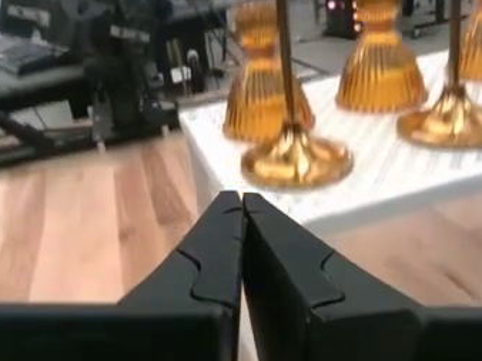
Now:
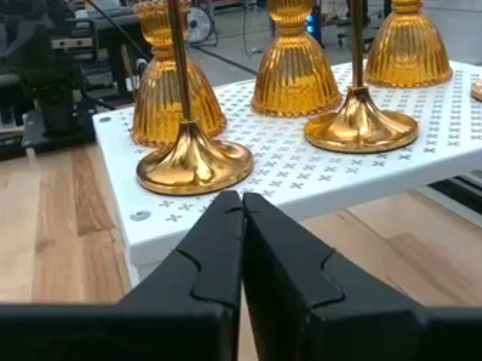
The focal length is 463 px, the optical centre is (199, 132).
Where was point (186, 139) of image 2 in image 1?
[289, 135]
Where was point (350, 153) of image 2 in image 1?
[447, 149]
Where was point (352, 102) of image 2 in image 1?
[448, 98]
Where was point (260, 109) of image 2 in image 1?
[346, 104]
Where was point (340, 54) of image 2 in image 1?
hidden
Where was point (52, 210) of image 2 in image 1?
[129, 201]
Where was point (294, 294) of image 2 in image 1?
on the gripper
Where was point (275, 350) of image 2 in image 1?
on the gripper
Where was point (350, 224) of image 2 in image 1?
[427, 216]
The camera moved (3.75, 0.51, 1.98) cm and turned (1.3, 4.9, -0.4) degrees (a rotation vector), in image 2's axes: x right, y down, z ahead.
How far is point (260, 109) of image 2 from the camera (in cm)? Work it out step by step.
Same point in image 1: (346, 104)
Lens distortion: small
Corrected for the turn = (346, 104) rotated by (-1.3, -4.9, 0.4) degrees = (303, 116)
Disparity in x = 303 − 260 = 43 px
Pixels from centre = 303 − 199 = 104 px
Depth = (focal length × move right − pixels from centre × move ahead) ÷ disparity = (463 × 3.75 − 104 × 1.98) ÷ 43 = (1736.25 − 205.92) ÷ 43 = 1530.33 ÷ 43 = 35.6 cm
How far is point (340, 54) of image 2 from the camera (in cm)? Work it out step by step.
Same point in image 1: hidden, so can't triangulate
Depth ≈ 466.8 cm
